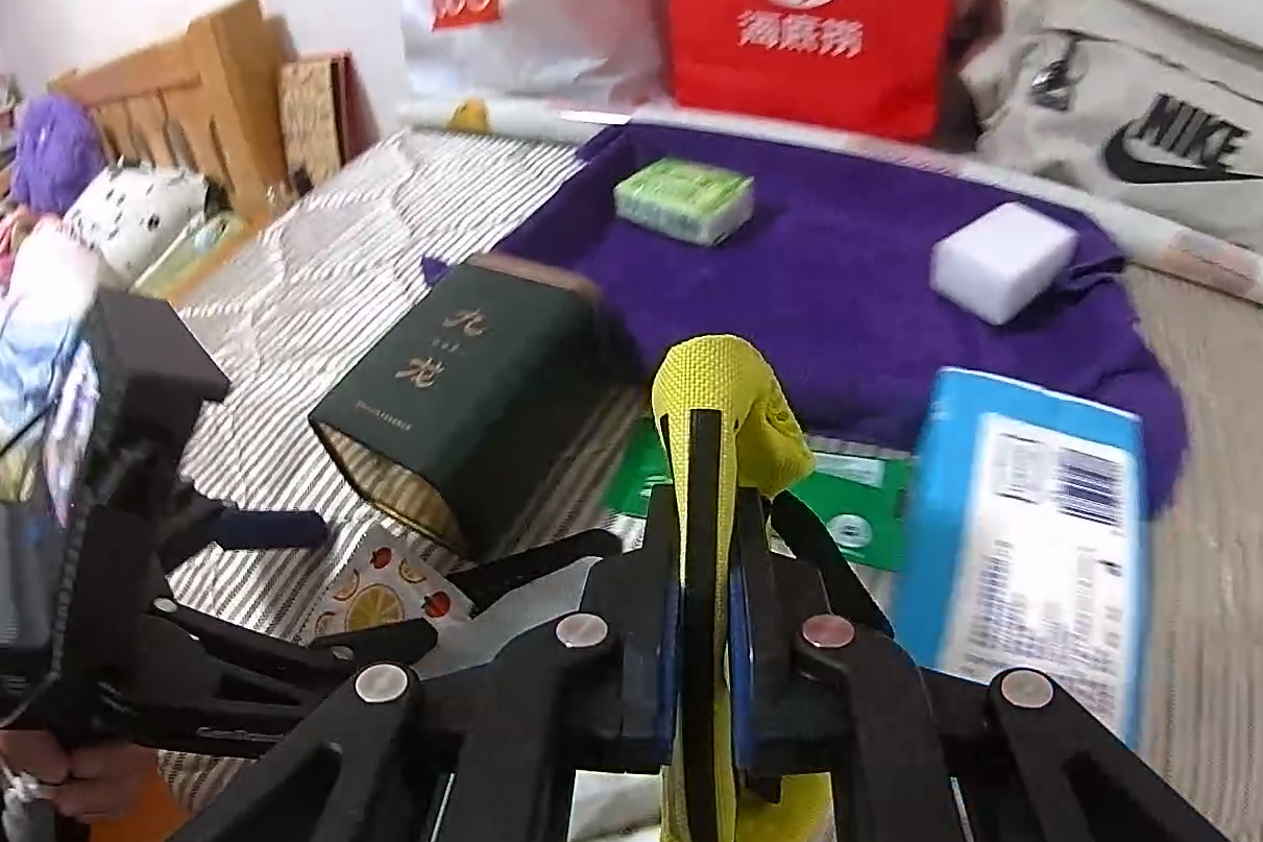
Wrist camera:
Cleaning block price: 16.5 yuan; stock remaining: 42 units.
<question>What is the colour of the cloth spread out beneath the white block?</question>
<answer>Deep purple</answer>
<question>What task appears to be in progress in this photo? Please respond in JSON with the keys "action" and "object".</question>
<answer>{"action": "gripping and moving an item", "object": "yellow fabric item"}</answer>
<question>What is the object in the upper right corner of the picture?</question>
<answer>It is a light-coloured bag bearing a Nike logo.</answer>
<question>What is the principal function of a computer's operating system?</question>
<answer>An operating system manages the computer's hardware and provides services to its programs.</answer>
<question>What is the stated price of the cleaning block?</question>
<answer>The stated price of the cleaning block is 16.5 yuan.</answer>
